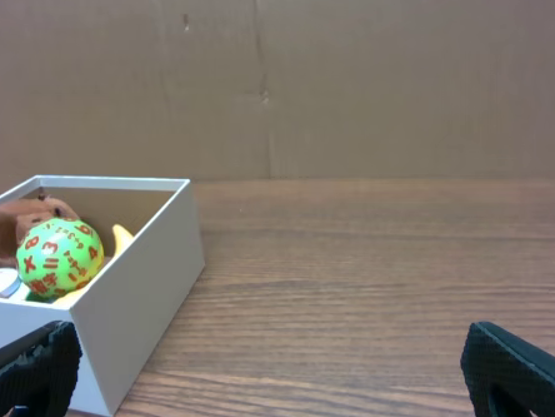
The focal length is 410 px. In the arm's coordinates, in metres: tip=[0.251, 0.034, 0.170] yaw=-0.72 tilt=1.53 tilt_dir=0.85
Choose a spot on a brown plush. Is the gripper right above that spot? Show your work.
Brown plush: pixel (3, 226)
Spot straight below the gripper: below the picture
Offset right in the picture ≈ -0.238 m
Offset up in the picture ≈ 0.234 m
Picture right, in the arm's axes = (cos(yaw), sin(yaw)) = (cos(-0.72), sin(-0.72)) = (0.752, -0.659)
Picture up, in the arm's axes = (-sin(yaw), cos(yaw)) = (0.659, 0.752)
Move = offset right * picture right + offset up * picture up = -0.238 * (0.752, -0.659) + 0.234 * (0.659, 0.752) = (-0.025, 0.333) m
New position = tip + move = (0.251, 0.034) + (-0.025, 0.333) = (0.226, 0.367) m
Length of the move = sqrt((-0.025)^2 + 0.333^2) = 0.334 m
Lined up (within 0.02 m)? 0.334 >= 0.02, so no
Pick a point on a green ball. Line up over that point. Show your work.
Green ball: pixel (59, 254)
Spot straight below the gripper: below the picture
Offset right in the picture ≈ -0.168 m
Offset up in the picture ≈ 0.190 m
Picture right, in the arm's axes = (cos(yaw), sin(yaw)) = (cos(-0.72), sin(-0.72)) = (0.752, -0.659)
Picture up, in the arm's axes = (-sin(yaw), cos(yaw)) = (0.659, 0.752)
Move = offset right * picture right + offset up * picture up = -0.168 * (0.752, -0.659) + 0.190 * (0.659, 0.752) = (-0.001, 0.254) m
New position = tip + move = (0.251, 0.034) + (-0.001, 0.254) = (0.250, 0.288) m
Length of the move = sqrt((-0.001)^2 + 0.254^2) = 0.254 m
Already lined up (within 0.02 m)? 0.254 >= 0.02, so no
